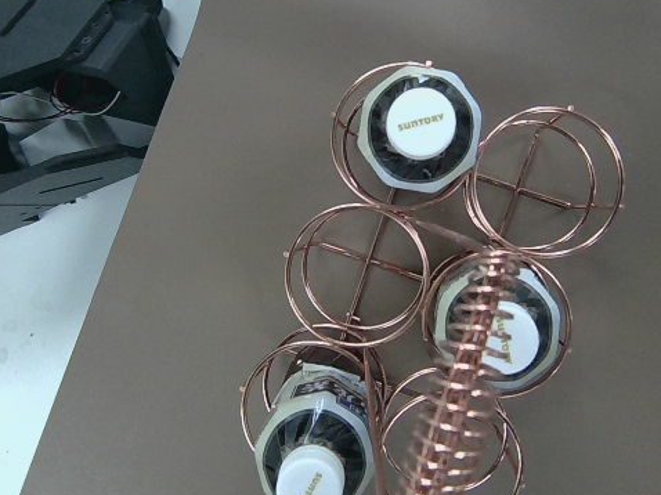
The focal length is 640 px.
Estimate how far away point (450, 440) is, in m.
0.321
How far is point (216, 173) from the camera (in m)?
0.510
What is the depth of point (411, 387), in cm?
50.0
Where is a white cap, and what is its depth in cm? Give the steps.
Location: (310, 490)
Endpoints: (277, 484), (343, 484)
Span in pixels = 343 - 277 = 66 px
Actual span ≈ 3.4 cm
Depth = focal length · actual span / span in pixels = 640 · 3.4 / 66 = 33.0 cm
